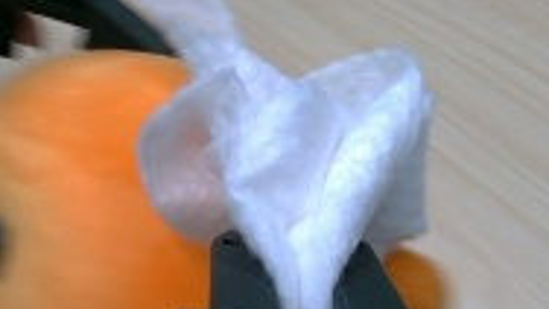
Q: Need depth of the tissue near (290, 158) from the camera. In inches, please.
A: 3.7 inches
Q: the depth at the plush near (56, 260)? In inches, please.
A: 5.1 inches
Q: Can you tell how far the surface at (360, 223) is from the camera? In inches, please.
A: 3.6 inches
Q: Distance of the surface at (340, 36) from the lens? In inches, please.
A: 14.3 inches
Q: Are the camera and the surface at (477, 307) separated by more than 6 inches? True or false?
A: True
